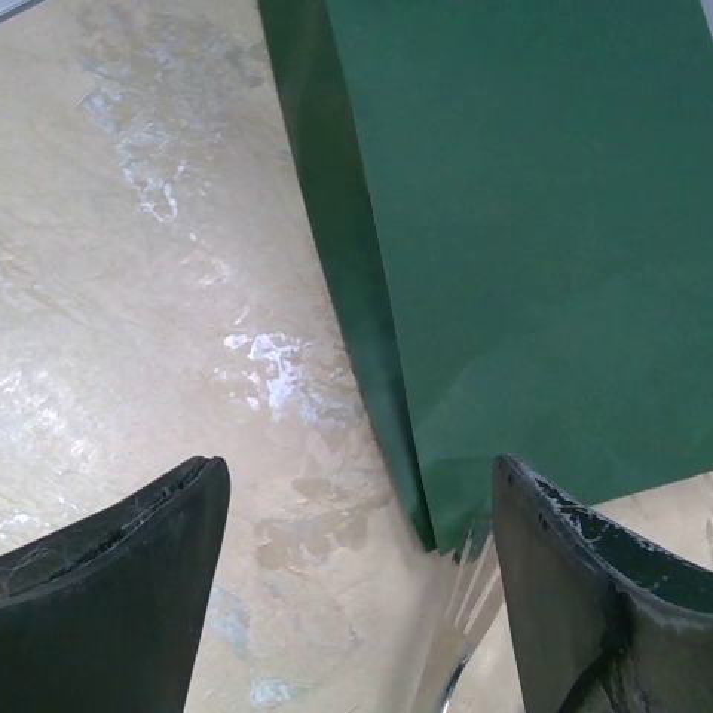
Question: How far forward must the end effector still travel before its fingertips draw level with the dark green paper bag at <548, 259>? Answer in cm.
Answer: 15.5 centimeters

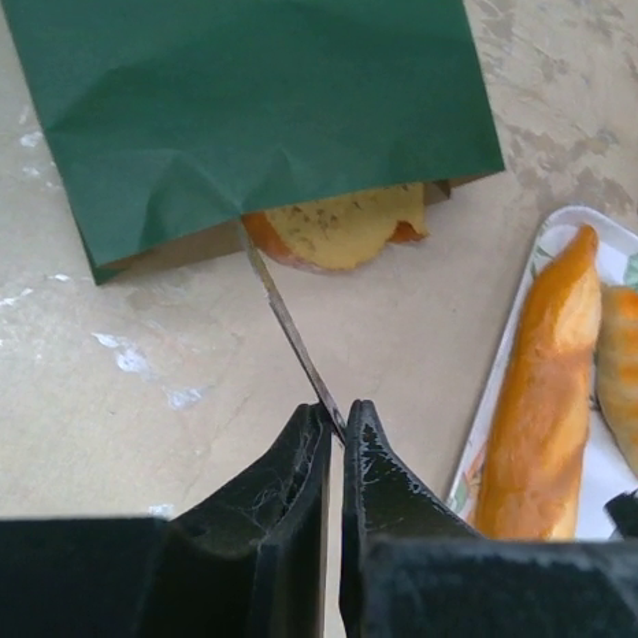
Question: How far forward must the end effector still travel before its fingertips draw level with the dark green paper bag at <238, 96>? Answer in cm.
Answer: 18.6 centimeters

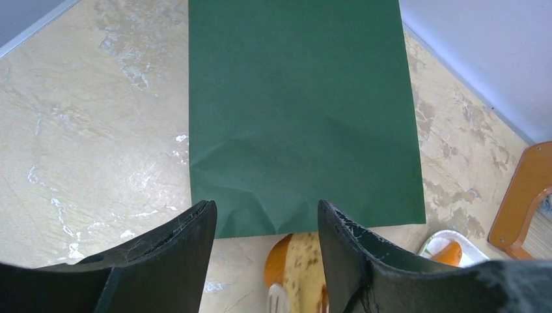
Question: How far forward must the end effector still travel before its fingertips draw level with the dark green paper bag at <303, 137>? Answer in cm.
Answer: 11.6 centimeters

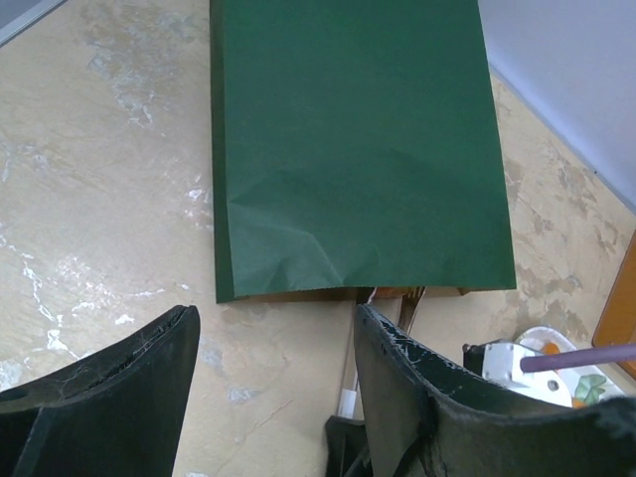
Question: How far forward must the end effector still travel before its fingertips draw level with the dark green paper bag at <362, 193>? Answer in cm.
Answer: 15.2 centimeters

